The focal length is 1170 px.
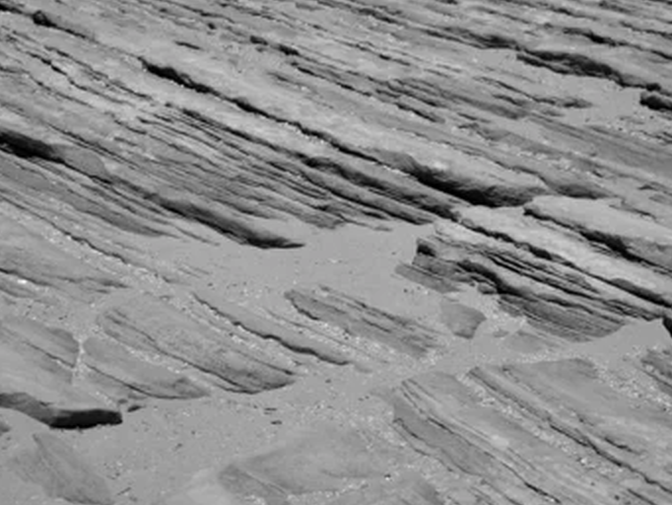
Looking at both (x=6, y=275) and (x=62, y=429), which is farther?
(x=6, y=275)

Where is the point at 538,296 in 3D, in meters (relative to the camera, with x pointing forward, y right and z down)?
(10.54, 1.83, 0.40)

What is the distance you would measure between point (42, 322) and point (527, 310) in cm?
422

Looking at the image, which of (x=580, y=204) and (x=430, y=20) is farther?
(x=430, y=20)

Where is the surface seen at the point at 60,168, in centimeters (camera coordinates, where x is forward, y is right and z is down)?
(1226, -287, -87)

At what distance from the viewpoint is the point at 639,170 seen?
12.9m

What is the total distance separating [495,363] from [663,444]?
1707 millimetres

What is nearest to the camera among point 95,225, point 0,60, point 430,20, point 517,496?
point 517,496

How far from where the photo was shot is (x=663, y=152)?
13.3 meters

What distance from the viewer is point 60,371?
929 centimetres

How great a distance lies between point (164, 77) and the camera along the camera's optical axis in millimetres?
14180

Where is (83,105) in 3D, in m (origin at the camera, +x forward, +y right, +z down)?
(13.35, -2.87, -1.67)

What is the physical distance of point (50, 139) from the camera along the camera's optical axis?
41.0ft

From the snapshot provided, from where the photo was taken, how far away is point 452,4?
17.6m

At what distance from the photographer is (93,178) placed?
1213 centimetres

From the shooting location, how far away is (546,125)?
1387 centimetres

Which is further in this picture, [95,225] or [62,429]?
[95,225]

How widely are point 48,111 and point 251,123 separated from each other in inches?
89.0

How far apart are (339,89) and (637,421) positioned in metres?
6.77

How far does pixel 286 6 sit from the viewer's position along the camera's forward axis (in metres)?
17.1

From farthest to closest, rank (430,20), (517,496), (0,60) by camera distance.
(430,20) > (0,60) > (517,496)

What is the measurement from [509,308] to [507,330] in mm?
352

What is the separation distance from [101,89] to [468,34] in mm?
5499
